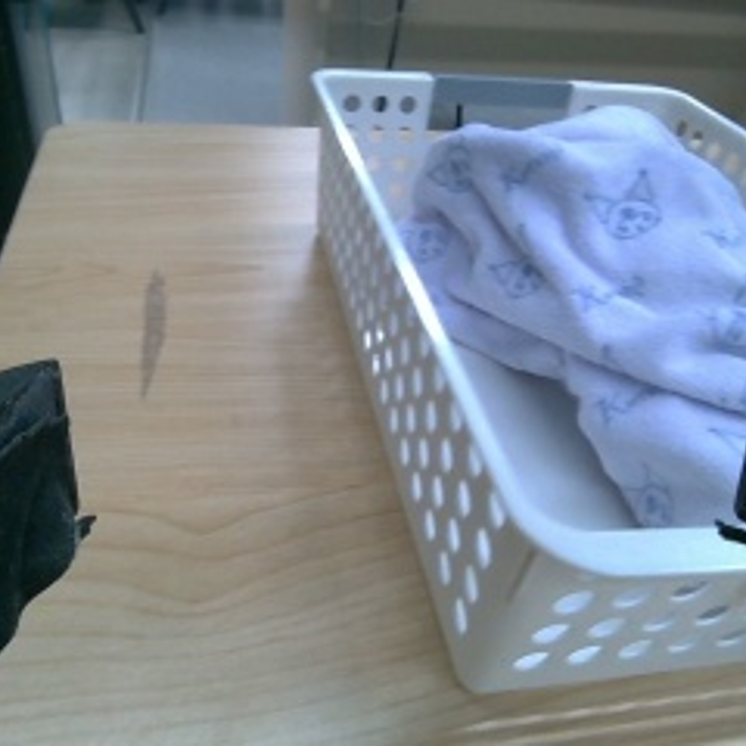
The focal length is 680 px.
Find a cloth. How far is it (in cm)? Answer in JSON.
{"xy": [579, 231], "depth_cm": 24.2}
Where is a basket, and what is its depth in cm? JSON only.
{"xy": [579, 598], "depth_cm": 15.0}
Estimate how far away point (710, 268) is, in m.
0.221
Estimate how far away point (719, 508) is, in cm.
19.2
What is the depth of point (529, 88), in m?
0.356
